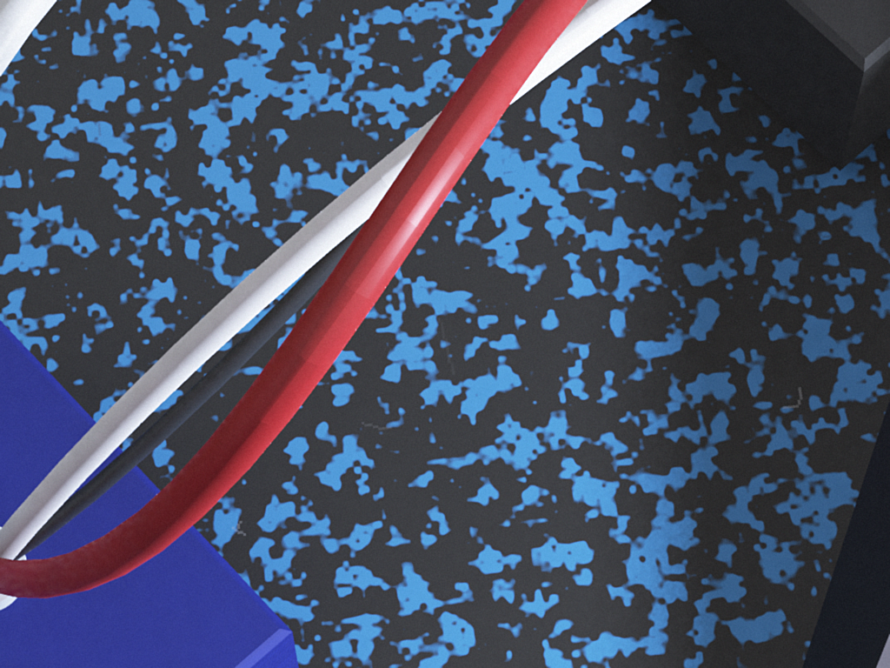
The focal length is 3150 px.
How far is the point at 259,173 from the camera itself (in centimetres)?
85.7

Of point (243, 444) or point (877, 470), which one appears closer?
point (877, 470)

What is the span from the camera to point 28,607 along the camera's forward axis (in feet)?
2.438

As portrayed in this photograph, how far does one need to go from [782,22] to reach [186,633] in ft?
0.743

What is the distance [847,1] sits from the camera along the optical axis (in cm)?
80.6

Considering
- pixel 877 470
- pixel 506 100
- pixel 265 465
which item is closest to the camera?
pixel 877 470

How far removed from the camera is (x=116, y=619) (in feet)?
2.433

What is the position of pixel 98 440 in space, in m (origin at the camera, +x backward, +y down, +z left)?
(-0.648, 0.022, 0.071)

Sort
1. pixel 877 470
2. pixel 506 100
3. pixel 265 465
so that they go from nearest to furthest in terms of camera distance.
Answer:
1. pixel 877 470
2. pixel 506 100
3. pixel 265 465

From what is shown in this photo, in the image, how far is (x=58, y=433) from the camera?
0.760m

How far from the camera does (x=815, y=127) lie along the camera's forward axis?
2.779ft

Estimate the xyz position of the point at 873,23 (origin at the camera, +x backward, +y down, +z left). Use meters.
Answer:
(-0.804, -0.079, -0.110)

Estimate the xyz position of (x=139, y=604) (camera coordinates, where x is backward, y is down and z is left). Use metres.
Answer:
(-0.743, 0.064, 0.072)

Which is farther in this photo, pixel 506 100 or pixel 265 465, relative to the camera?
pixel 265 465

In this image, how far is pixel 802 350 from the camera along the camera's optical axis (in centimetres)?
83.6

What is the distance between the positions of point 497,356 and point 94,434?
0.207 m

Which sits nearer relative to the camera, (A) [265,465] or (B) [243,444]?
(B) [243,444]

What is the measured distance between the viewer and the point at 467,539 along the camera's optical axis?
0.816 m

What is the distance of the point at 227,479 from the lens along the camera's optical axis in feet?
1.671

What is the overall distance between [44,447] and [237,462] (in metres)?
0.263

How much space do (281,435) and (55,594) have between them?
195 millimetres

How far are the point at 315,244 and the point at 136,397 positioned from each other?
0.068 m

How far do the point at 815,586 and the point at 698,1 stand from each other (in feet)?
0.535
